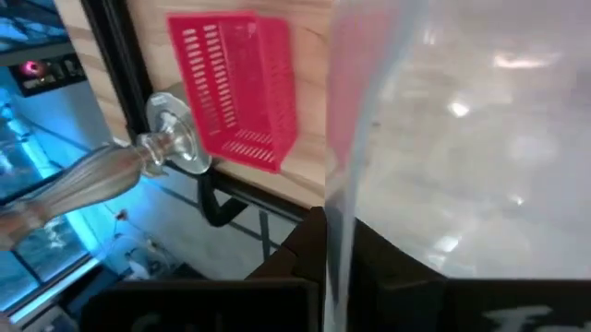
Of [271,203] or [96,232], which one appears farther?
[96,232]

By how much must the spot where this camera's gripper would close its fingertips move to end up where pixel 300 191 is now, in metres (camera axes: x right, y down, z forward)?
(-0.007, 0.010, 0.286)

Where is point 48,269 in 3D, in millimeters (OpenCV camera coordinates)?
(-3413, 1374, 4040)

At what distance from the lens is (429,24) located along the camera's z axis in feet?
0.727

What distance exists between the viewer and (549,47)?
0.193 m

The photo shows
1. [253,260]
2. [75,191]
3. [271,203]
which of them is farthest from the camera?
[253,260]

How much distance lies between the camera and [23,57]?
159.7 cm

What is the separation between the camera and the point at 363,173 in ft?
1.074

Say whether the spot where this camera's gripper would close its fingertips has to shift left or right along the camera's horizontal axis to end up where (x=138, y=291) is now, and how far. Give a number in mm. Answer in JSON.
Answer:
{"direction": "left", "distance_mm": 29}

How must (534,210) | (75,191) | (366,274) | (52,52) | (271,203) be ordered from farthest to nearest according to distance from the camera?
(52,52) → (271,203) → (75,191) → (534,210) → (366,274)

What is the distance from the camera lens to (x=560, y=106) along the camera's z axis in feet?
0.672

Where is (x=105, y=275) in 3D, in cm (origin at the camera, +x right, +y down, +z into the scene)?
(-284.7, 156.8, 437.6)

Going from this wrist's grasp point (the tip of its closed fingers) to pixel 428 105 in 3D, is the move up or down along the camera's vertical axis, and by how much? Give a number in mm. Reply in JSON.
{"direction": "up", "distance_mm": 73}

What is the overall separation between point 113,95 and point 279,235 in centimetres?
172.4

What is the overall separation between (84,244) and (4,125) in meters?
1.933

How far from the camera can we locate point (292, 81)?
0.307 meters

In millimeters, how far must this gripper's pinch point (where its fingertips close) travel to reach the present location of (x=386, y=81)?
192

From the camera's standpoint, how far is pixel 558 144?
217 millimetres

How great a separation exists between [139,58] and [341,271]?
462 millimetres

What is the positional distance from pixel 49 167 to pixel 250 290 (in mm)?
4921

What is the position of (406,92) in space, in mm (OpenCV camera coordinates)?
(93, -66, 257)

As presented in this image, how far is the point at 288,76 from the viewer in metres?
0.296

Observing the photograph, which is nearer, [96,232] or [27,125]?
[27,125]

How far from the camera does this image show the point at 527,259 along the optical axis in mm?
273

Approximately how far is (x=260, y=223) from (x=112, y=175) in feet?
6.185

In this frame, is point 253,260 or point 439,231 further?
point 253,260

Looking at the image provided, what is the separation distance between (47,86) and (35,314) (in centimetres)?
323.8
